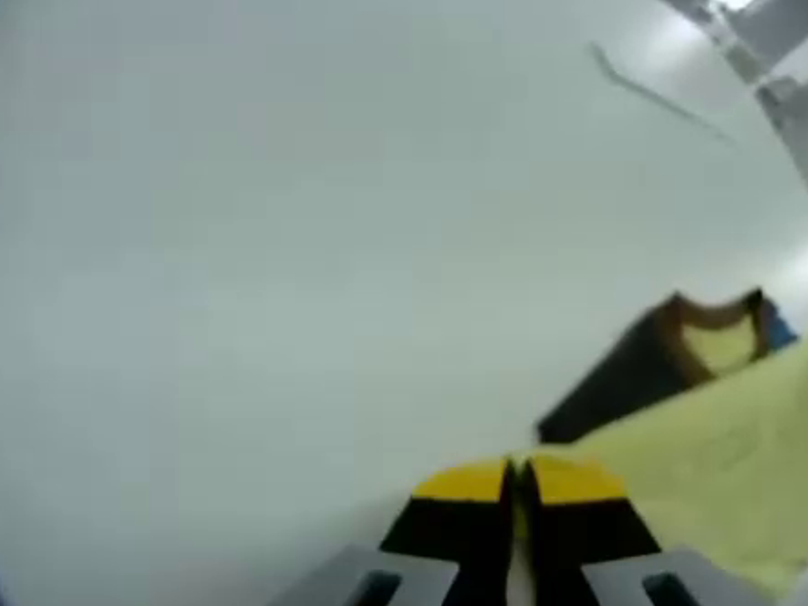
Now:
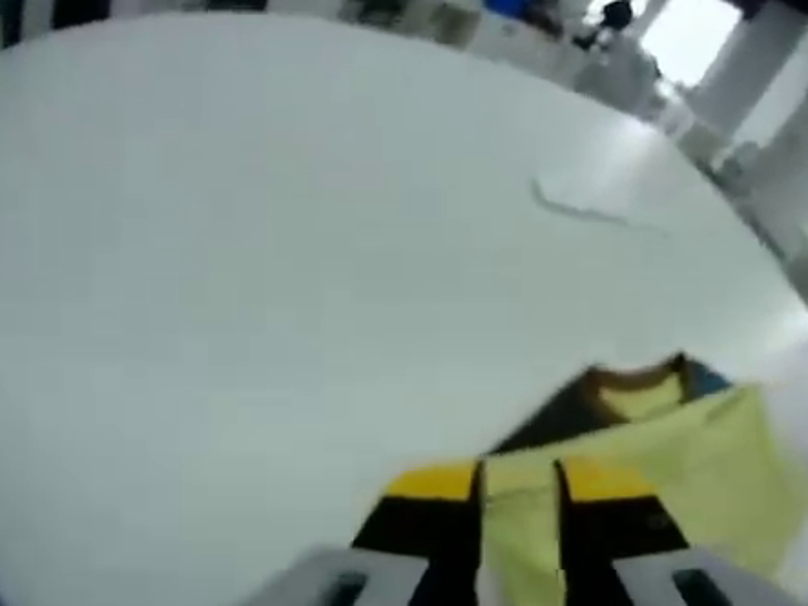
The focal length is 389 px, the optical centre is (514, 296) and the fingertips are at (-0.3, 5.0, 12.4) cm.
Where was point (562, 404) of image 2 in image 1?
[637, 345]
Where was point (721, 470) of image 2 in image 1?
[783, 444]
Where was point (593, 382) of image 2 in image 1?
[675, 316]
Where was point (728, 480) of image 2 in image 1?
[787, 458]
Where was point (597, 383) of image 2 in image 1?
[679, 317]
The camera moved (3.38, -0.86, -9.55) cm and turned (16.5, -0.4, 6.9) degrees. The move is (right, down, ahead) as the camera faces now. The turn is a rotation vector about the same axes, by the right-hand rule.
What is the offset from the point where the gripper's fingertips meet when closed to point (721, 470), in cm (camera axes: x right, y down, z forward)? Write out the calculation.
Same point in image 1: (783, 444)
Lens distortion: too large to triangulate
Depth by eye ≈ 27.9 cm
Right of the camera ≈ 18.0 cm
Down from the camera ≈ 15.1 cm
From the fingertips = (right, down, depth) - fingertips = (18.0, 15.1, 27.9) - (-0.3, 5.0, 12.4) = (18.3, 10.1, 15.5) cm
Is that point where the fingertips would close? no
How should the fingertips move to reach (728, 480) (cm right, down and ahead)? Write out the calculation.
Same point in image 1: (787, 458)
Lens distortion: too large to triangulate
Depth by eye ≈ 27.4 cm
Right of the camera ≈ 18.7 cm
Down from the camera ≈ 16.1 cm
From the fingertips = (right, down, depth) - fingertips = (18.7, 16.1, 27.4) - (-0.3, 5.0, 12.4) = (19.0, 11.1, 15.0) cm
Is that point where the fingertips would close? no
